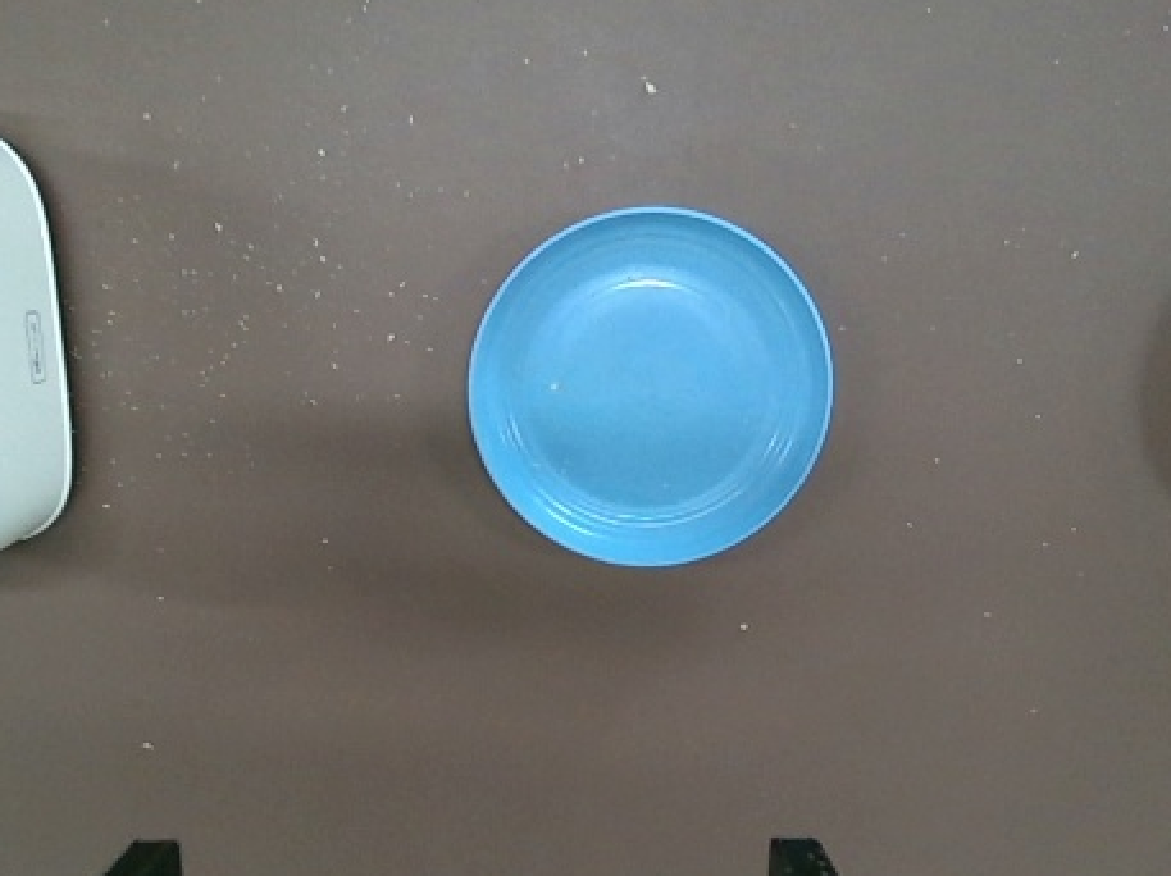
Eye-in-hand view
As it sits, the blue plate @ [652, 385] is 2 cm tall.
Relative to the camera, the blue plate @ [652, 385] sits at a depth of 56 cm.
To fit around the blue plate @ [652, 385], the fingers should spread 20 cm.
